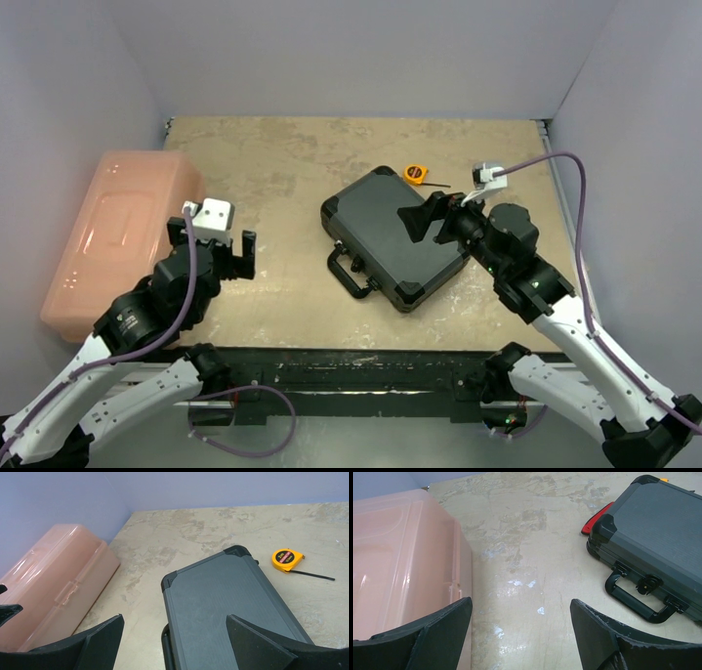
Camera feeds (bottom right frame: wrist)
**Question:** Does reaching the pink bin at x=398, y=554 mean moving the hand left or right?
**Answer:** left

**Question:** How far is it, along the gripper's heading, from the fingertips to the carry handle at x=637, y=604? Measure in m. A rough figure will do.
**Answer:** 0.12 m

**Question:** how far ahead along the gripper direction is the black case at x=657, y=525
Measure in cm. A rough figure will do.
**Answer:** 22 cm

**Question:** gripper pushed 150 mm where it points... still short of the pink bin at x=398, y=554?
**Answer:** no

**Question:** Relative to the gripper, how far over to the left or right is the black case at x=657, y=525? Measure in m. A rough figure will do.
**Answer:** right 0.27 m

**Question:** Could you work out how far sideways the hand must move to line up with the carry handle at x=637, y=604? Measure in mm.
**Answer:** right 238 mm

